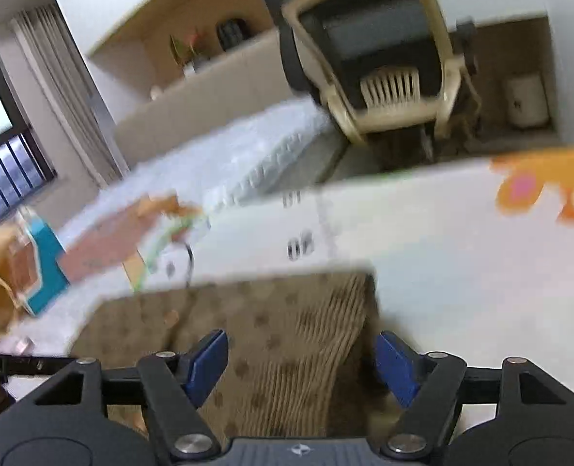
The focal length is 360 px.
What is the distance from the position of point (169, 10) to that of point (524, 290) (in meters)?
2.323

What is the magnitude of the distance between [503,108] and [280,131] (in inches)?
50.18

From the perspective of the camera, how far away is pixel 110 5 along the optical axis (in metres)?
1.563

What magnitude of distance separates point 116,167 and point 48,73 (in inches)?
38.93

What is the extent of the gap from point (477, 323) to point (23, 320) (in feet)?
3.022

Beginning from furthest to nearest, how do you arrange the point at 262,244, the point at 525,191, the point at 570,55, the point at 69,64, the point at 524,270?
the point at 69,64 > the point at 570,55 > the point at 262,244 > the point at 525,191 > the point at 524,270

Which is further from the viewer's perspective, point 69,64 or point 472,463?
point 69,64

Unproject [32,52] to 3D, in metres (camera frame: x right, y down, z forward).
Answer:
(-1.960, -1.421, 2.005)

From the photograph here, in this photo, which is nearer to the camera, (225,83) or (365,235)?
(365,235)

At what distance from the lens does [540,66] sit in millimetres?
1279

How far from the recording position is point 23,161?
212.0 cm

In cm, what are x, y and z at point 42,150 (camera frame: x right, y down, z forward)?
(-183.9, -64.4, 221.7)

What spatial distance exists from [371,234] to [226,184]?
502 mm

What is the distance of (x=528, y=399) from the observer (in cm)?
7.0

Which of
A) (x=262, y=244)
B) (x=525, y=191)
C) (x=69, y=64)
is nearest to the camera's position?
(x=525, y=191)

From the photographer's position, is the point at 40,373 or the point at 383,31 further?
the point at 383,31

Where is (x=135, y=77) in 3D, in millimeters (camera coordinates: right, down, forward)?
(-1019, -1054, 2116)

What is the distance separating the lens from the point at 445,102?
0.929m

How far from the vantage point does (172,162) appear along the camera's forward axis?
59.75 inches

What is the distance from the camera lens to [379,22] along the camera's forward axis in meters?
0.919

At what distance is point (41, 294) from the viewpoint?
2.230ft

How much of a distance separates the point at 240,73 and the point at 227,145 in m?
0.512

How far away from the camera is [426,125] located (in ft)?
3.370
